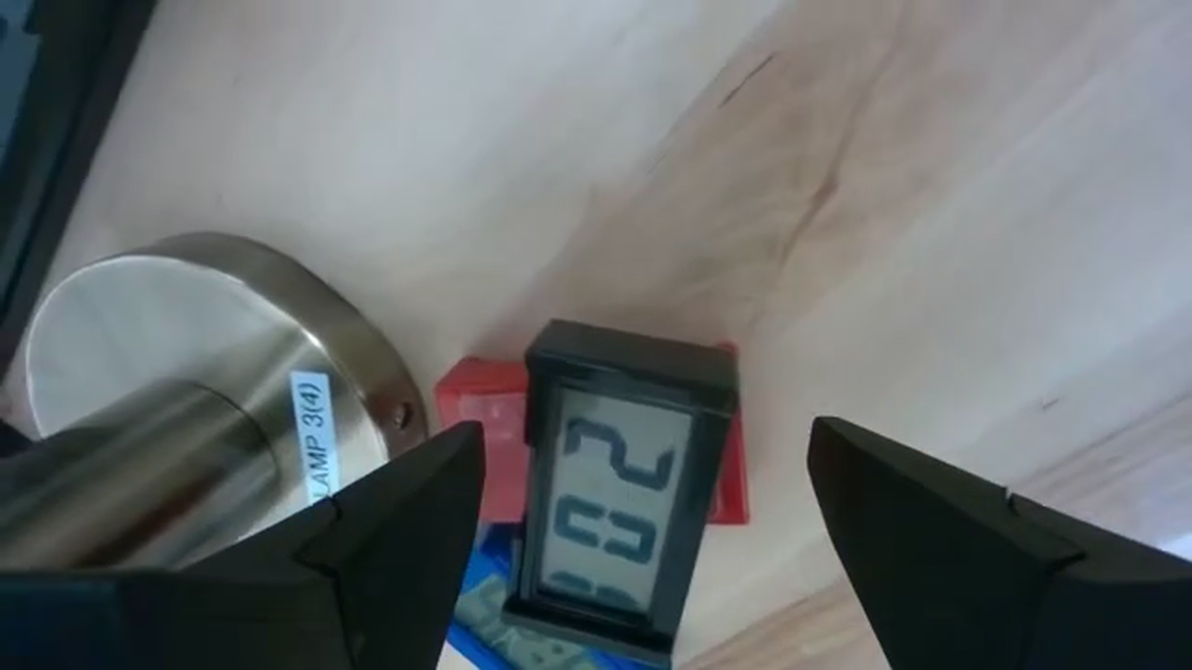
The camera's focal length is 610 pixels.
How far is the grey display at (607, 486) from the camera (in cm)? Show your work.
Physical size: about 3.2 cm
Edges: (530, 466), (708, 512)
Size in pixels = sqrt((708 - 530)^2 + (512 - 466)^2) = 184 px
Depth = focal length * physical size / size in pixels = 610 * 3.2 / 184 = 10.6 cm
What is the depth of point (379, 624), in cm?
6.6
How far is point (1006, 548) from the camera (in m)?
0.062
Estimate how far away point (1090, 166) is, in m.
0.103
